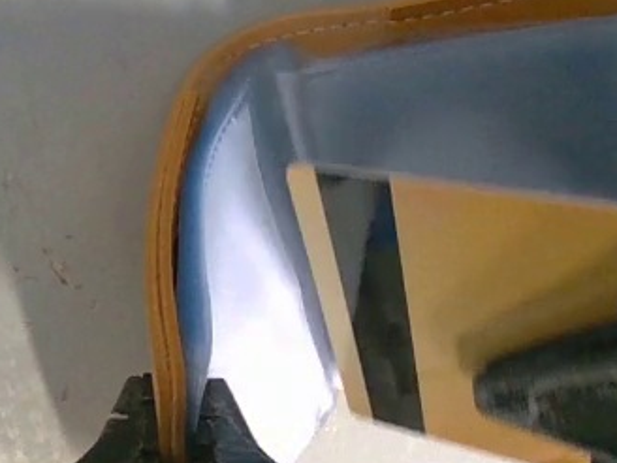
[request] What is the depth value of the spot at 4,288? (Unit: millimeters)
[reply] I'd say 136 millimeters.
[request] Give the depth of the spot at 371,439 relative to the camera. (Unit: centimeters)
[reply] Around 23.7 centimeters.
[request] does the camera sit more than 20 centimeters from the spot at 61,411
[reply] no
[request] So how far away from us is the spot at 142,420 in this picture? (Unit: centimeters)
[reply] It's roughly 11.4 centimeters from the lens.
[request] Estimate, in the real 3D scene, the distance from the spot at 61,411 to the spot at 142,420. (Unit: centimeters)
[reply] That's roughly 5.2 centimeters.
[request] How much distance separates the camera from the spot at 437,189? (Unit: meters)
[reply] Roughly 0.134 meters from the viewpoint.
